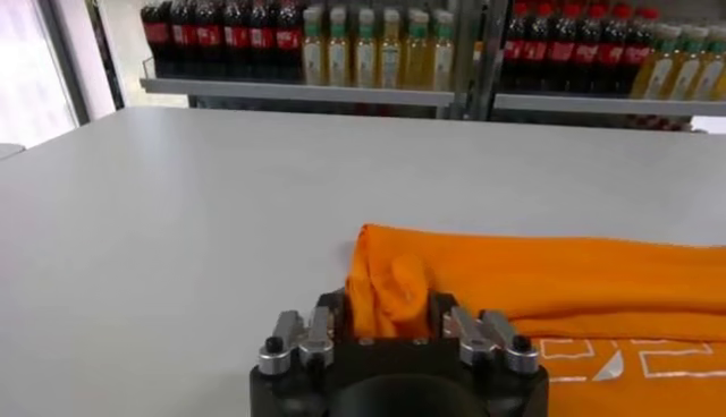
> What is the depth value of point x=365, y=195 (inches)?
14.8 inches
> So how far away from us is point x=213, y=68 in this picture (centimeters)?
105.3 centimeters
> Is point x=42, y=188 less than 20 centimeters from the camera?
no
